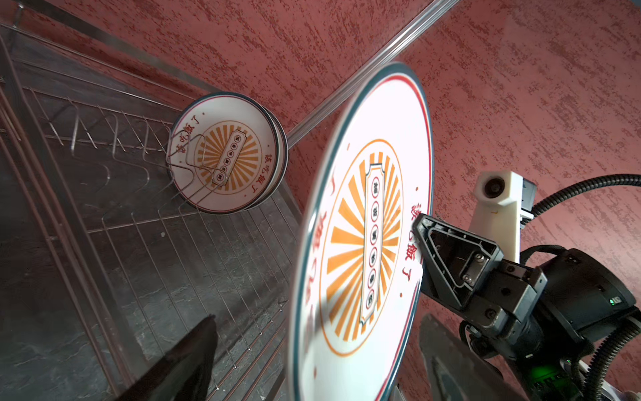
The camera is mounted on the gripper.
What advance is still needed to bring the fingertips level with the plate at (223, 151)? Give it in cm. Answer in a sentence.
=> Along where the gripper points, the separation between its tips and the plate at (223, 151) is 29 cm.
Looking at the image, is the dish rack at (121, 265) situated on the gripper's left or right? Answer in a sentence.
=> To grasp the dish rack at (121, 265), the jaws have to slide left.
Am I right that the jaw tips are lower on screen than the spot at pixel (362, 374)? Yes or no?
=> No.
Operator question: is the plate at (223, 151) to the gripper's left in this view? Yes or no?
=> yes
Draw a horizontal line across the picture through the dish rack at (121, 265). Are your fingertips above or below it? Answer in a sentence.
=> In the picture, the fingertips are below the dish rack at (121, 265).
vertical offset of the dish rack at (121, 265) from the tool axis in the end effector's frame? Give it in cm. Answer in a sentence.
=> The TCP, moving up or down in the gripper frame to center on the dish rack at (121, 265), needs to go 9 cm down.
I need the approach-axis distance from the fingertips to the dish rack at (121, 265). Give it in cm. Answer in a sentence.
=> The axial distance from the jaws to the dish rack at (121, 265) is 13 cm.
